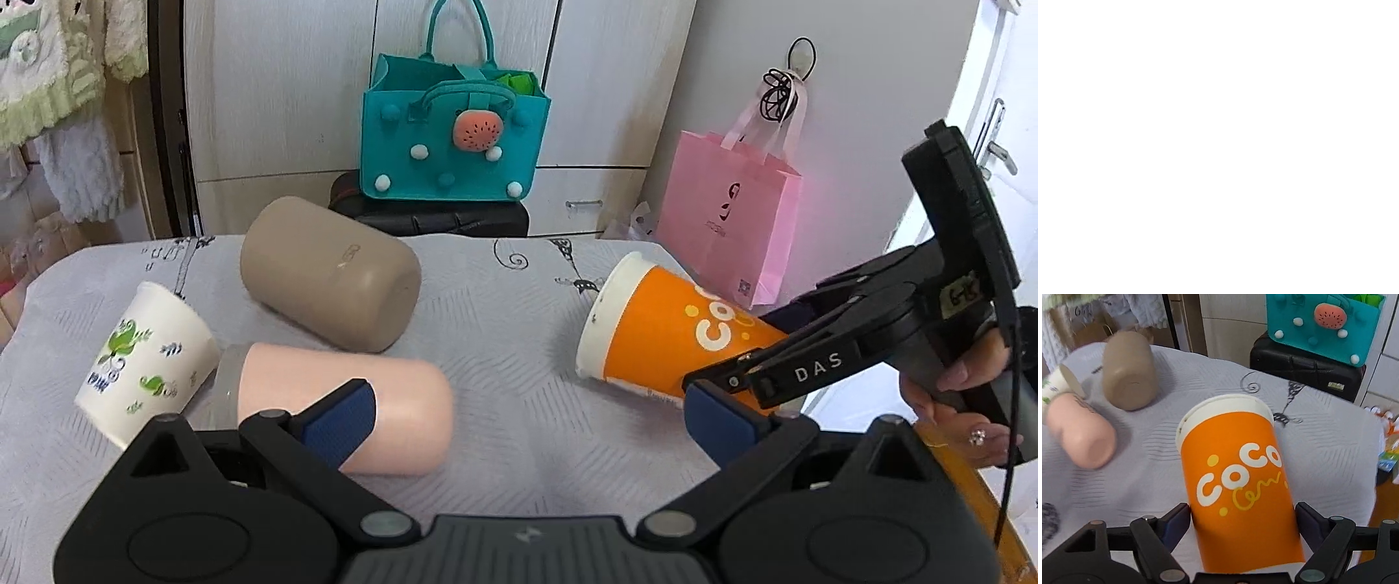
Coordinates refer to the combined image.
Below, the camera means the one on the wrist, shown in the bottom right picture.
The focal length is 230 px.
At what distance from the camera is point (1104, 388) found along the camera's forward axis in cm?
26.1

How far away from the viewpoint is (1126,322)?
121.4cm

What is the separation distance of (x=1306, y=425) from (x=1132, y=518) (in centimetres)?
21.1

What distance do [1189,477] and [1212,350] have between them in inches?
36.65

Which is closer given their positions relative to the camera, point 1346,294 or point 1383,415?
point 1346,294

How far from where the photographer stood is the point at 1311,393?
0.288 metres

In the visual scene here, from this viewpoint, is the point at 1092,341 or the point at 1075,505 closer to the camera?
the point at 1075,505

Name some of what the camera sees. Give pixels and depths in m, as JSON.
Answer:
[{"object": "orange paper cup", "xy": [1239, 478], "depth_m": 0.122}]

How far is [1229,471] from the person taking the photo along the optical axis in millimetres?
125

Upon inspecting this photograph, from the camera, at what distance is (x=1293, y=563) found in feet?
0.364

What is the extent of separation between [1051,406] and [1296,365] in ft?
1.954

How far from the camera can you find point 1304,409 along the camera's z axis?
0.274 meters

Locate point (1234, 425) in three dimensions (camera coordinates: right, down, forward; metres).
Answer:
(0.008, -0.008, 0.141)

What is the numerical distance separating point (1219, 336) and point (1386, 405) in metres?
0.735

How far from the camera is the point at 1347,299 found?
389 millimetres

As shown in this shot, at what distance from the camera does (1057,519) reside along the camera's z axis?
213 mm

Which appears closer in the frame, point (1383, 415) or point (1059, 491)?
point (1059, 491)

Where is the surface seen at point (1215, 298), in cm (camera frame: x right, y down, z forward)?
(-2.9, -52.6, 78.0)
